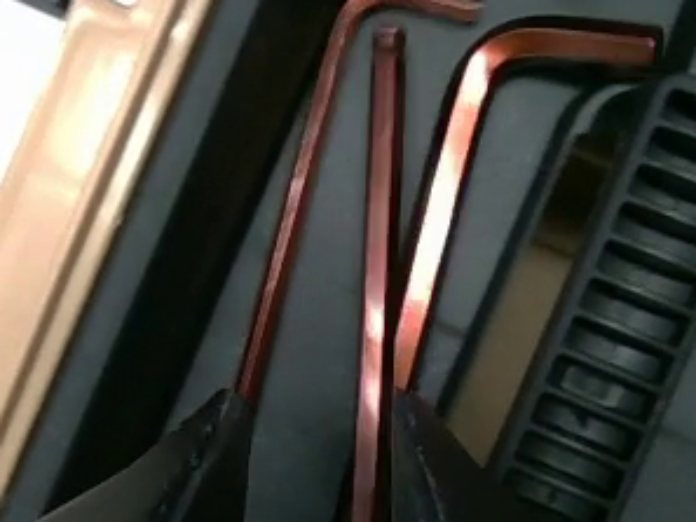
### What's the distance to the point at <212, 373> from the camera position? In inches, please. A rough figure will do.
Roughly 9 inches.

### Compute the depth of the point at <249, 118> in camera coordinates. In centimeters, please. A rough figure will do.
21 centimeters from the camera.

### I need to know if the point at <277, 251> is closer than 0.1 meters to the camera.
no

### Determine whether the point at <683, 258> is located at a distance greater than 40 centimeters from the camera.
no

